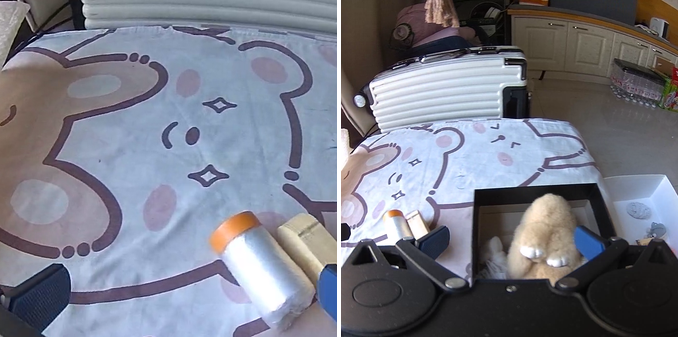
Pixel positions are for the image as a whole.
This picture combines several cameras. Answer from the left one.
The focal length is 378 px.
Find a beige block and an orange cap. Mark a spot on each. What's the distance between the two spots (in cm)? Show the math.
Beige block: pixel (316, 250), depth ~ 27.7 cm
Orange cap: pixel (234, 230), depth ~ 29.0 cm
Gap across the image ~ 6.5 cm
Depth gap = 29.0 - 27.7 = 1.3 cm
Total distance = sqrt(gap across the image**2 + depth gap**2) = sqrt(6.5**2 + 1.3**2) = 6.6 cm
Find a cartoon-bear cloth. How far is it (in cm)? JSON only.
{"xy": [144, 125], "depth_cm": 40.7}
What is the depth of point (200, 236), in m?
0.33
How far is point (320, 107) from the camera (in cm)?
43.2
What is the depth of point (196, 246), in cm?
32.2
